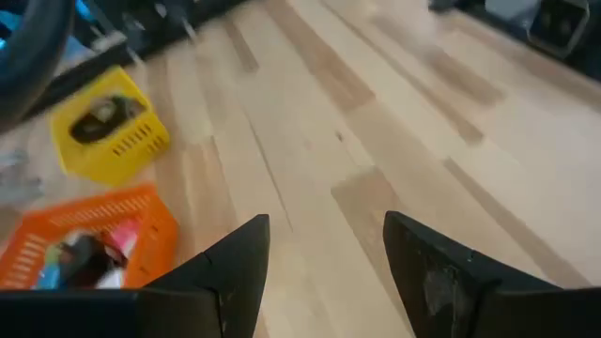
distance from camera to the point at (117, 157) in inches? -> around 13.3 in
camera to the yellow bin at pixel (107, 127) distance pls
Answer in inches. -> around 14.9 in
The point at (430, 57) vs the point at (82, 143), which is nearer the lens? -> the point at (430, 57)
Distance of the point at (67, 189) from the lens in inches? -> around 15.4 in
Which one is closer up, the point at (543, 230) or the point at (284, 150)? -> the point at (543, 230)
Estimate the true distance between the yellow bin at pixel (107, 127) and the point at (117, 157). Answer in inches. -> around 2.7 in
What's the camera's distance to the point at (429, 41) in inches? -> around 13.3 in
